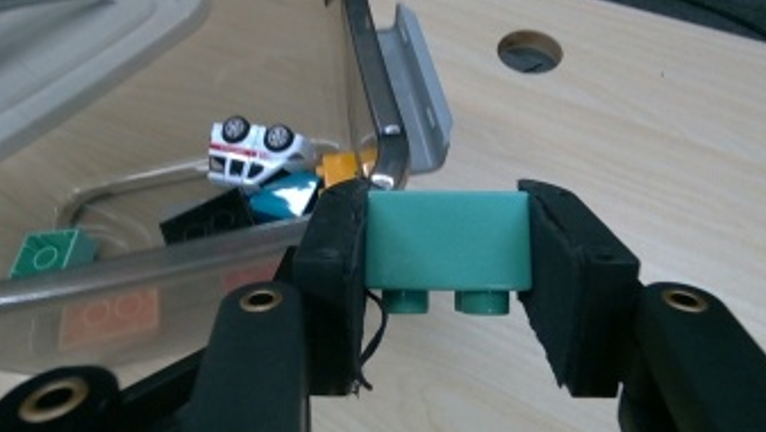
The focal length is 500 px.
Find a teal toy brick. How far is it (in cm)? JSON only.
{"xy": [55, 248], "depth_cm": 28.2}
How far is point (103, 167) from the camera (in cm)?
32.9
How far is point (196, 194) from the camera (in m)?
0.32
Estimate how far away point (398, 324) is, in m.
0.27
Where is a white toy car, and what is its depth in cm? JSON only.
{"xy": [255, 151], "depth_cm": 28.3}
